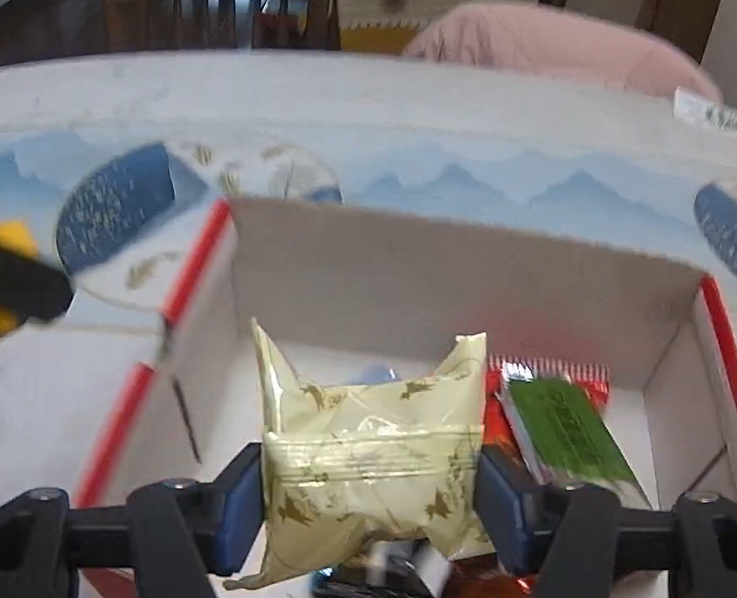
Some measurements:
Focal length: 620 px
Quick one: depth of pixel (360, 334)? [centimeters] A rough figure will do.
38
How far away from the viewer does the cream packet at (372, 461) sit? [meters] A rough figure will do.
0.13
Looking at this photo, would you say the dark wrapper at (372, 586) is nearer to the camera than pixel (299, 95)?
yes
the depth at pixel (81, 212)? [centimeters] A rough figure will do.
49
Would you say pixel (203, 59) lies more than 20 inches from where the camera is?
yes
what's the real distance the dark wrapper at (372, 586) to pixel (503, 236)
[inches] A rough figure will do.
7
